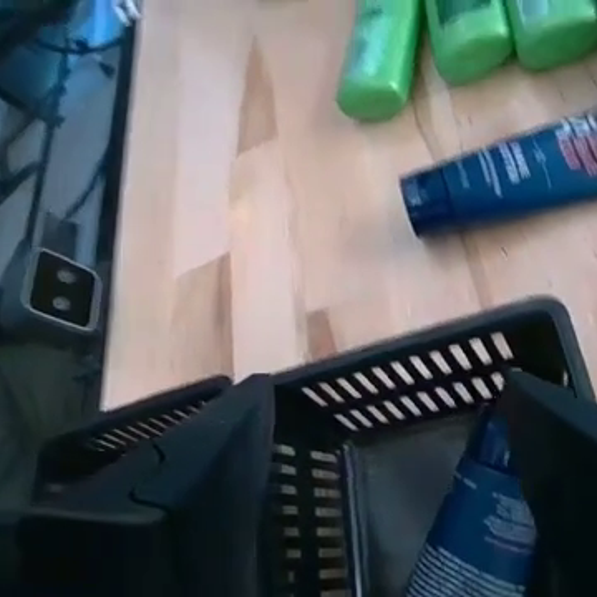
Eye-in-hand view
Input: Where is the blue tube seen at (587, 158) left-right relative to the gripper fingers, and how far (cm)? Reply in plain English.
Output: Estimate: 8.5 cm right.
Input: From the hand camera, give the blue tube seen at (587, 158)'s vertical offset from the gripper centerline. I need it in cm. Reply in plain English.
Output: Shift 3.3 cm up to line up.
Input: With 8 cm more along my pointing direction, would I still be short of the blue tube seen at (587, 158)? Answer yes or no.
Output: yes
